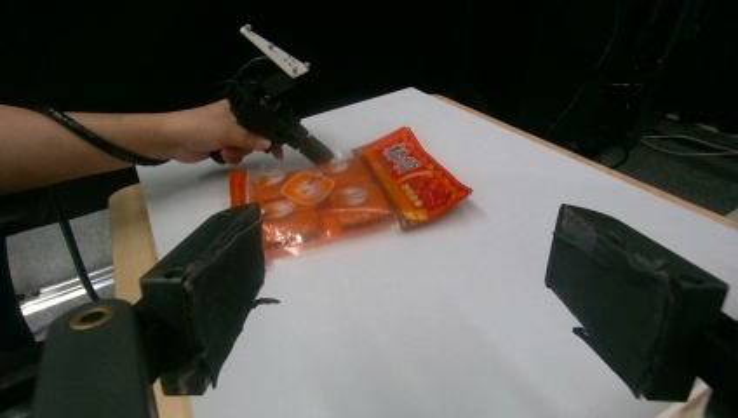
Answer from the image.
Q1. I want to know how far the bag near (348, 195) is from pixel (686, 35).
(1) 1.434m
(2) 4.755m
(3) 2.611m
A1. 1

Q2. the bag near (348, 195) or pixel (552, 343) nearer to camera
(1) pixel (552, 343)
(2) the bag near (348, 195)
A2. 1

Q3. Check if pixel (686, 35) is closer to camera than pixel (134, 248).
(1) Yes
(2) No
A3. 2

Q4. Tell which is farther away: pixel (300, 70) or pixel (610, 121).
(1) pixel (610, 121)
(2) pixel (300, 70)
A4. 1

